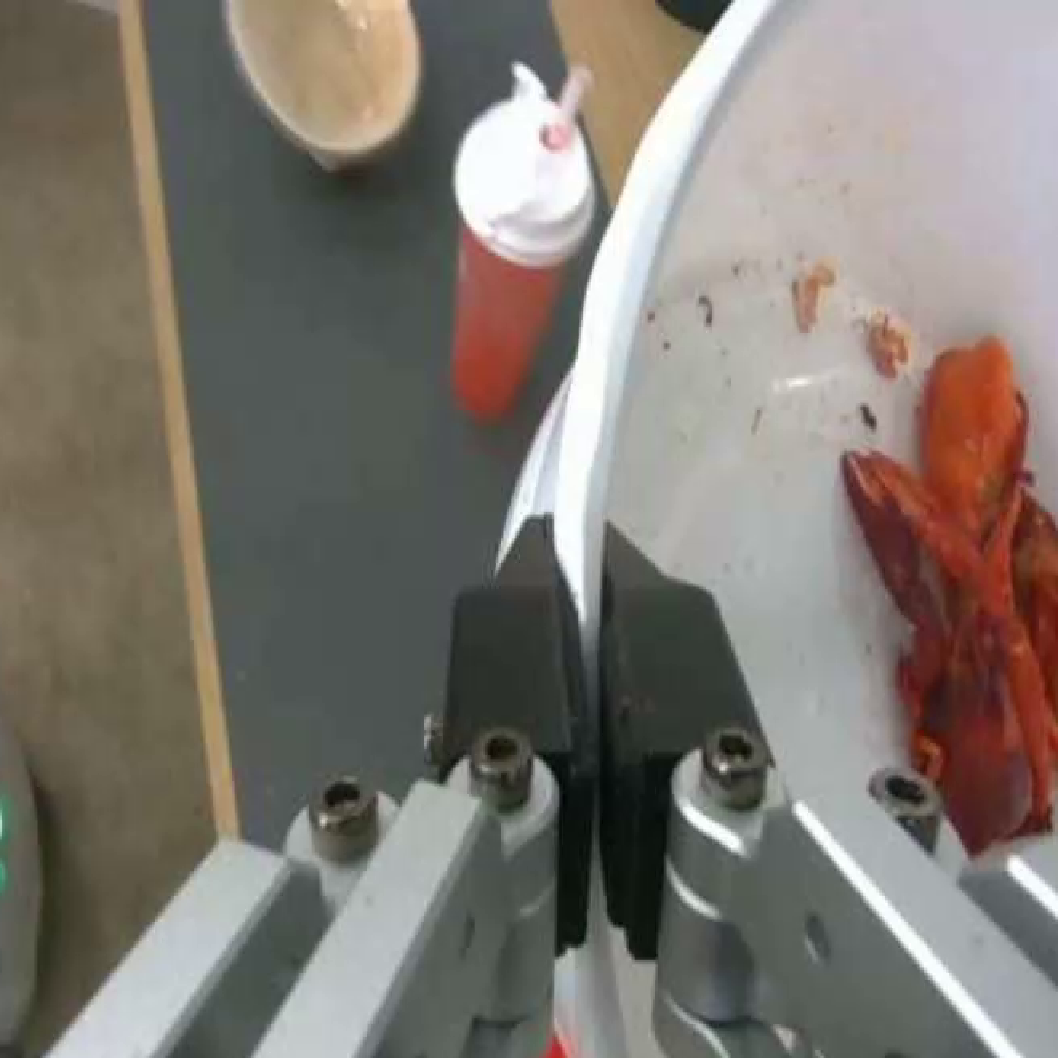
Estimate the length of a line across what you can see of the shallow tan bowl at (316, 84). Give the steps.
Actual span ≈ 13.5 cm
Endpoints: (250, 84), (418, 84)
Span in the image = 418 - 250 = 168 px
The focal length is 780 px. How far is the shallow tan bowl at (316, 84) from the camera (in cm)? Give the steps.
Depth = focal length · actual span / span in the image = 780 · 13.5 / 168 = 62.7 cm
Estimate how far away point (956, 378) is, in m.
0.210
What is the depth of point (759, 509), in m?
0.196
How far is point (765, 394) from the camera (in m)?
0.195
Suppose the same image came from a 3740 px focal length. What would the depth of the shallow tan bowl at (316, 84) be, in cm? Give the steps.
Depth = focal length · actual span / span in the image = 3740 · 13.5 / 168 = 300.5 cm
